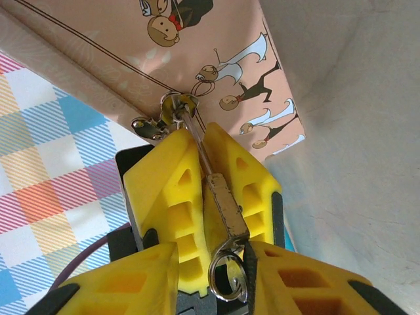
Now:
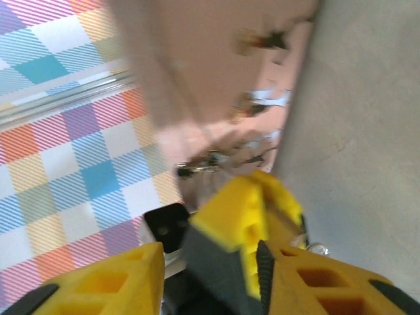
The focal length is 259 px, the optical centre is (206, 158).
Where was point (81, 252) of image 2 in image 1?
[65, 187]
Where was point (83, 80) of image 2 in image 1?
out of view
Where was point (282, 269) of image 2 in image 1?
on the gripper
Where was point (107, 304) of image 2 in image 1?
on the gripper
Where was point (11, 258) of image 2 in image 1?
out of view
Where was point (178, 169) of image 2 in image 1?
moved
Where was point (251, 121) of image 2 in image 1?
moved
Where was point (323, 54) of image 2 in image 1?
out of view
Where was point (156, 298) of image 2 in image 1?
on the gripper
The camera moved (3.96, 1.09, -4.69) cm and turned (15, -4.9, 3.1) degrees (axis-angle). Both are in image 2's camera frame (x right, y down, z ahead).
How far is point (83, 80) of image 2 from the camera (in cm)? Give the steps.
In image 1: out of view, so can't triangulate
Estimated depth ≈ 69.8 cm
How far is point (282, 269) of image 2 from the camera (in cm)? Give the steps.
In image 1: it moves with the camera, so can't triangulate
Estimated depth ≈ 6.9 cm
